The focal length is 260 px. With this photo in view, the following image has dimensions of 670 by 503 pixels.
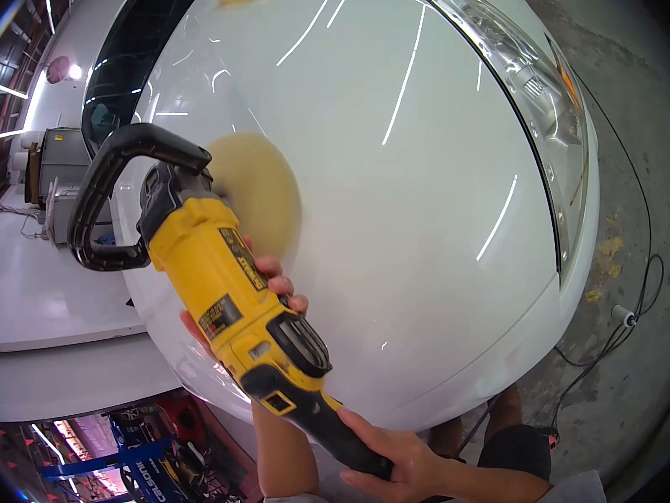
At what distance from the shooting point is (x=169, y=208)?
0.617 ft

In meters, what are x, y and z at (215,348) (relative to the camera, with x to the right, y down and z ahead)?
(-0.102, 0.083, 0.192)

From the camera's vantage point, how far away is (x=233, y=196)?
1.070 feet

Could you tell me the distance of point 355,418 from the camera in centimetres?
19.5

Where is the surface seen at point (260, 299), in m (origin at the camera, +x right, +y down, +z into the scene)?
(-0.060, 0.038, 0.199)

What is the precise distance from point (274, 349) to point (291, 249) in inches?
7.01

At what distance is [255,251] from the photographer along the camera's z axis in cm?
33.9

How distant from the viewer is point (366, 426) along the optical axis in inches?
7.55

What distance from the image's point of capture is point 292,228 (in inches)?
12.97

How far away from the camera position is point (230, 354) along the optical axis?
7.05 inches

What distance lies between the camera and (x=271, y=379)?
0.566 feet

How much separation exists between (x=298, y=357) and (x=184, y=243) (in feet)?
0.435

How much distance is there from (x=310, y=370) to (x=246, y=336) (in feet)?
0.186

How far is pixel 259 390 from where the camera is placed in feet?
0.573

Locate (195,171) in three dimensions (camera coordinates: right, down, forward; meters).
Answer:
(-0.142, -0.082, 0.226)
